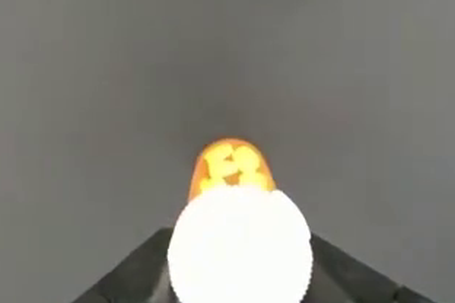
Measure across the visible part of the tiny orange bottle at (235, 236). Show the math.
Actual span ≈ 2.5 cm
Endpoints: (179, 217), (311, 262)
Span in the image = sqrt((311 - 179)^2 + (262 - 217)^2) = 139 px
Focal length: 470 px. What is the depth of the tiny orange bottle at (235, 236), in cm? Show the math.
Depth = focal length * actual span / span in the image = 470 * 2.5 / 139 = 8.5 cm
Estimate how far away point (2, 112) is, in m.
0.161
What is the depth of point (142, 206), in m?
0.164
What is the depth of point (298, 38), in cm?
14.9
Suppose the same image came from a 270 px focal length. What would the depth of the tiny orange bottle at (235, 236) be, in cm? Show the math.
Depth = focal length * actual span / span in the image = 270 * 2.5 / 139 = 4.9 cm
